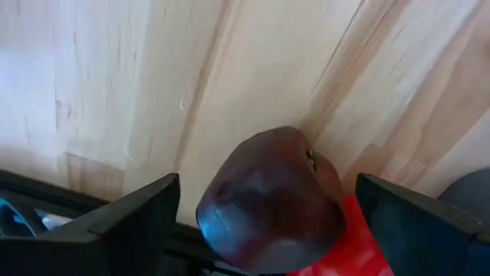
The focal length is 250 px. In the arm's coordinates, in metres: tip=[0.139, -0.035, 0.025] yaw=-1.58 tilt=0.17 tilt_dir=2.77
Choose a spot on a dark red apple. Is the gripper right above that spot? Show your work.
Dark red apple: at (269, 201)
Where the gripper would land: (270, 183)
Error right in the image ~ 0.000 m
Error up in the image ~ -0.003 m
Image right, in the arm's axes = (cos(yaw), sin(yaw)) = (cos(-1.58), sin(-1.58)) = (-0.009, -1.000)
Image up, in the arm's axes = (-sin(yaw), cos(yaw)) = (1.000, -0.009)
Move = error right * image right + error up * image up = 0.000 * (-0.009, -1.000) + (-0.003) * (1.000, -0.009) = (-0.003, 0.000) m
New position = tip + move = (0.139, -0.035) + (-0.003, 0.000) = (0.136, -0.035) m
Distance to move = sqrt((-0.003)**2 + 0.000**2) = 0.003 m
Lined up (within 0.02 m)? 0.003 < 0.02, so yes
